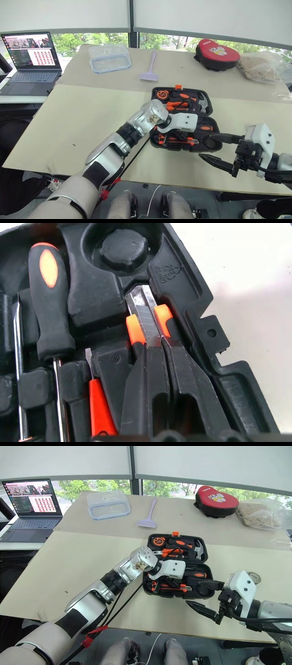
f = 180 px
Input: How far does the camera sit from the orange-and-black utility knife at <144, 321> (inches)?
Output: ~4.3 in.
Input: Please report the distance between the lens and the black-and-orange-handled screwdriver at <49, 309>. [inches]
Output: ~4.3 in.
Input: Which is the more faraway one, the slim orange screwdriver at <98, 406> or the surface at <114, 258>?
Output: The surface at <114, 258>.
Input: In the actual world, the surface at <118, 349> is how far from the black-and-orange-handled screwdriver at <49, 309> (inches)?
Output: ~2.0 in.
